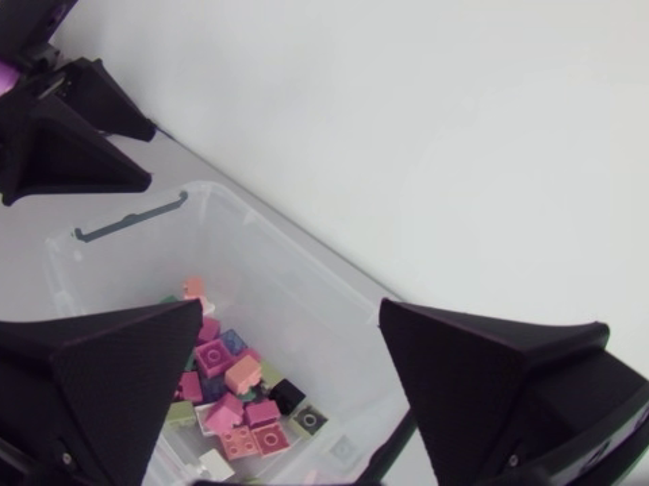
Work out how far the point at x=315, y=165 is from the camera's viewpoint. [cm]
51.2
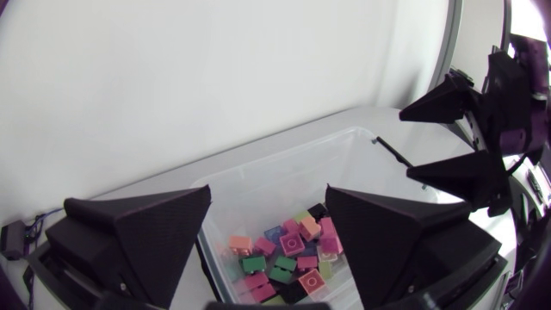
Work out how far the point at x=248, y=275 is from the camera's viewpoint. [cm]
24.5
